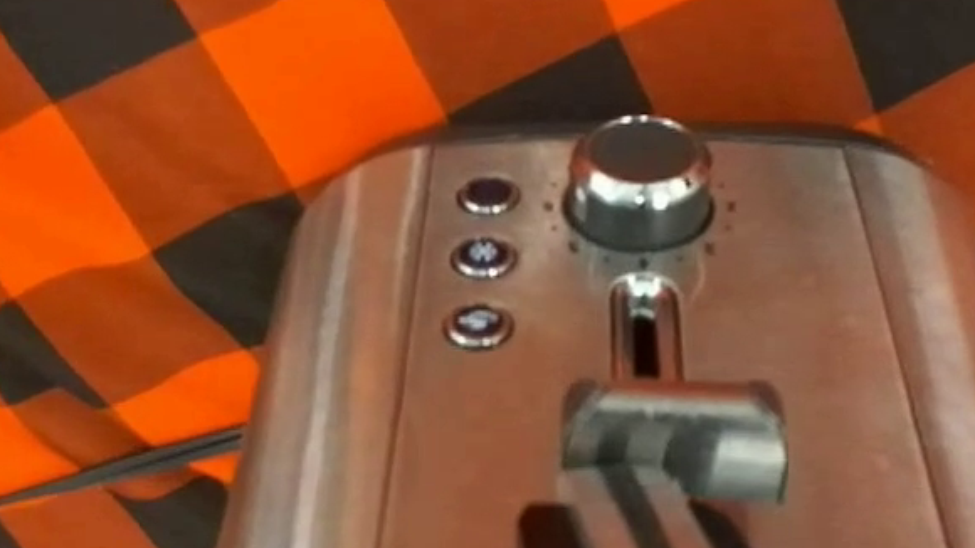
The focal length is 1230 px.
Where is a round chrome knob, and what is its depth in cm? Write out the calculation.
Location: (641, 182)
Edges: (569, 184), (708, 184)
Apparent size = 708 - 569 = 139 px
Real size ≈ 2.5 cm
Distance from the camera = focal length * real size / apparent size = 1230 * 2.5 / 139 = 22.1 cm
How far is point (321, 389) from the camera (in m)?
0.215
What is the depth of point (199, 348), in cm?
32.4
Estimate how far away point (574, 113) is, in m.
0.268
